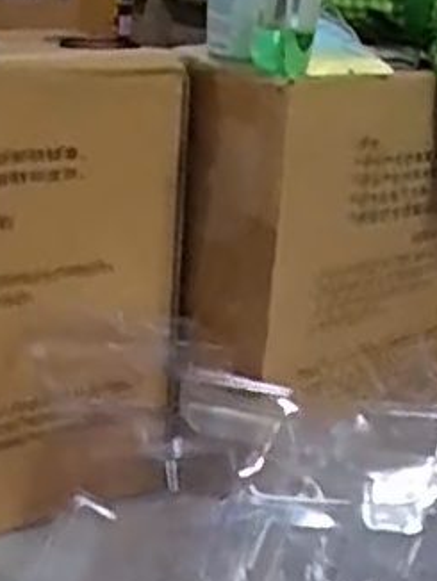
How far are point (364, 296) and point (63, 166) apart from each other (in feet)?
0.694

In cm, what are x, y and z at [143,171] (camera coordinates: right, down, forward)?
(-4.3, -6.8, 61.1)

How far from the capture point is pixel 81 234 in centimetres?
60.0

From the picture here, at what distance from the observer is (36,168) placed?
57.4cm

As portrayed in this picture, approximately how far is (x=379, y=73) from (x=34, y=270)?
22.9 cm

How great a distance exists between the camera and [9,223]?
0.574 meters

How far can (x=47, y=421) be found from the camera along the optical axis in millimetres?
634

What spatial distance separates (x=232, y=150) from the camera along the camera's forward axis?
2.017 feet

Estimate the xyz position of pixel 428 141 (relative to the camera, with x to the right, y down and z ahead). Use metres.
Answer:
(0.133, -0.094, 0.660)

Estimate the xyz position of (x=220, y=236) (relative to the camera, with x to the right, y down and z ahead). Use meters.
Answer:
(0.001, -0.033, 0.630)

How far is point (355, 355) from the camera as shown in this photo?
0.685 m

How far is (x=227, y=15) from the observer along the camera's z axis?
62.0 centimetres

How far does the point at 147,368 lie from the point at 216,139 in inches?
5.69

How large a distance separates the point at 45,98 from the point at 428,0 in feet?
0.859

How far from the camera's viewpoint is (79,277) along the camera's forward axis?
60.8 cm

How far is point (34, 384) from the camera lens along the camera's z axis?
61.8 cm

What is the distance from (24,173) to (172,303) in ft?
0.419
